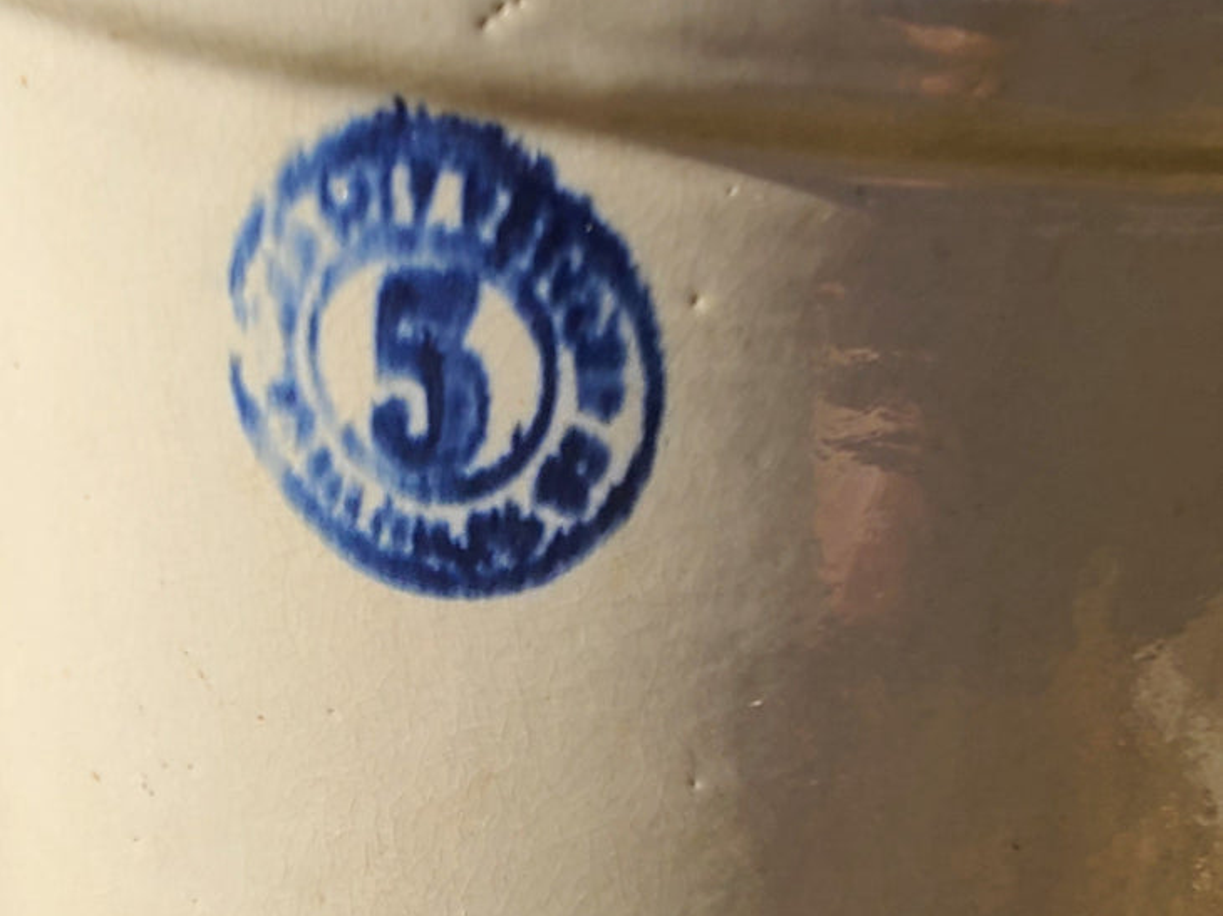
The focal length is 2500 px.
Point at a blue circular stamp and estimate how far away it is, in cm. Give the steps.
Position in the image: (444, 355)
Opposite edges: (339, 128), (548, 581)
Apparent span = √((548 - 339)² + (581 - 128)²) = 499 px
Physical span ≈ 8.4 cm
Distance from the camera = focal length × physical span / apparent span = 2500 × 8.4 / 499 = 42.1 cm
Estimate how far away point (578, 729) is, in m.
0.43
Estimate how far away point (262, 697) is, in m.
0.43
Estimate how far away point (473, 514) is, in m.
0.42
